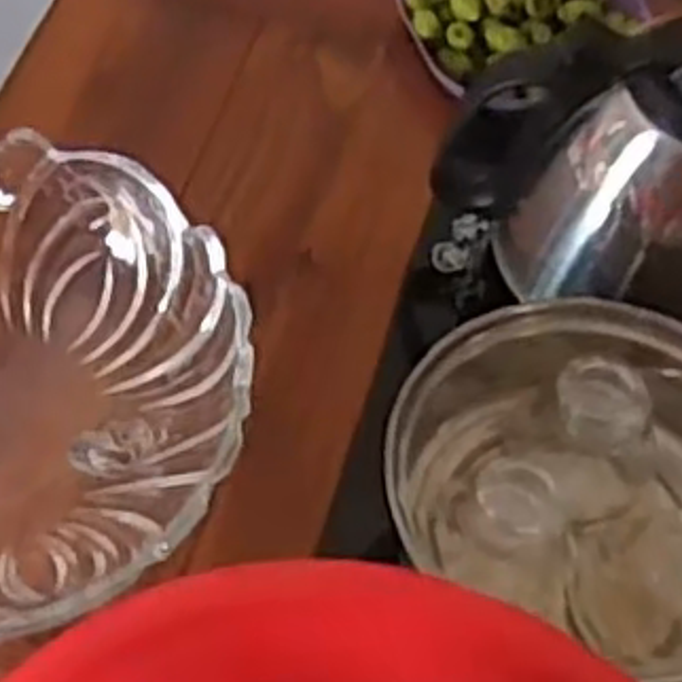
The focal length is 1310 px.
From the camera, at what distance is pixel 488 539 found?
567 millimetres

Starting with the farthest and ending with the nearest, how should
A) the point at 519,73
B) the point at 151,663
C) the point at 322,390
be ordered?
1. the point at 322,390
2. the point at 519,73
3. the point at 151,663

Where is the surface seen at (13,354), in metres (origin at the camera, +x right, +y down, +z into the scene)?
(-0.153, 0.007, 0.599)

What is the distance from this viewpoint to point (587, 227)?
61.0 centimetres

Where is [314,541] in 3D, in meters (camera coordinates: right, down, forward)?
(-0.013, 0.090, 0.596)

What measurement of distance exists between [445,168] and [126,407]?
0.195 m

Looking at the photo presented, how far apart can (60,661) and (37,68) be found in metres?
0.386

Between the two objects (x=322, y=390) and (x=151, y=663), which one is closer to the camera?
(x=151, y=663)

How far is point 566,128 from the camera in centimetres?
59.3

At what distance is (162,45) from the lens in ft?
2.457

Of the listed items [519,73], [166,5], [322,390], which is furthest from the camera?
[166,5]

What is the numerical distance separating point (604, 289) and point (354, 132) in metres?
0.180

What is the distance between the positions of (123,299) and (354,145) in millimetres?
190

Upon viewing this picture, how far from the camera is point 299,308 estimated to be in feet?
2.176

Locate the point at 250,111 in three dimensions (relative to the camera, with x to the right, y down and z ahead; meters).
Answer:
(-0.051, -0.129, 0.729)

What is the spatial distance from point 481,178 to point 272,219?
0.374 ft

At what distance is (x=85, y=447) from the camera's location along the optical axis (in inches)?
22.68

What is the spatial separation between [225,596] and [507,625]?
3.99 inches

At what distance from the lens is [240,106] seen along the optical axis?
73.0 centimetres

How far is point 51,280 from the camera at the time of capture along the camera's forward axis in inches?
23.49

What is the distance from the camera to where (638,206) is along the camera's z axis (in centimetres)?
59.3

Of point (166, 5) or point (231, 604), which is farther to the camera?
point (166, 5)
